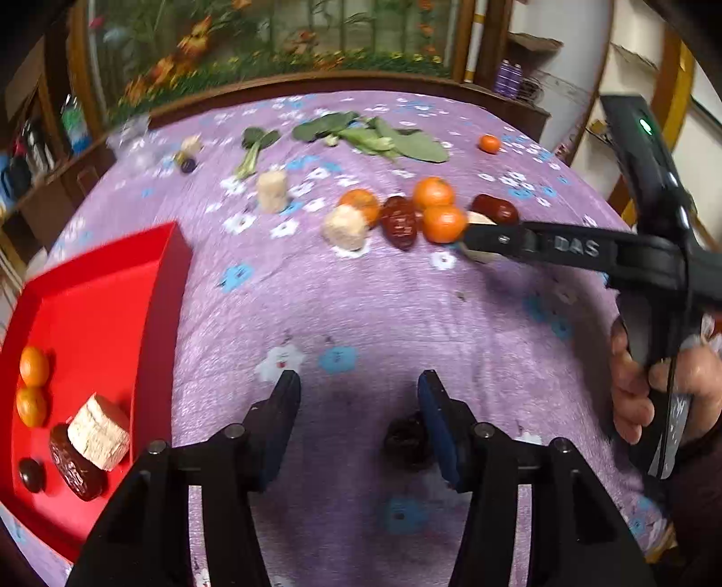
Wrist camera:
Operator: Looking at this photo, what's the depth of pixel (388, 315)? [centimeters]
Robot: about 16 centimeters
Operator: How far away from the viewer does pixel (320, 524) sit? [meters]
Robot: about 0.10 meters
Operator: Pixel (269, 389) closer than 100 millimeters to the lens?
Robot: no
